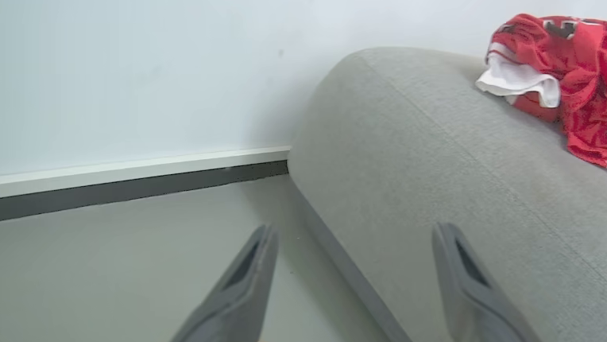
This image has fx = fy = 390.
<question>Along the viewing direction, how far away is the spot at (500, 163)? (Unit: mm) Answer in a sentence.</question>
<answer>The camera's distance to the spot at (500, 163) comes out to 401 millimeters.</answer>
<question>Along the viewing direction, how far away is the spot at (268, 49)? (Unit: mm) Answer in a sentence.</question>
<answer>The camera's distance to the spot at (268, 49) comes out to 618 millimeters.</answer>
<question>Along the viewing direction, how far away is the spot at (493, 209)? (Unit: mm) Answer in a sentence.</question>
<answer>The camera's distance to the spot at (493, 209) comes out to 379 millimeters.</answer>
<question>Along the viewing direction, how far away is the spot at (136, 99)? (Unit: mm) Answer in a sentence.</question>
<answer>The camera's distance to the spot at (136, 99) comes out to 554 millimeters.</answer>
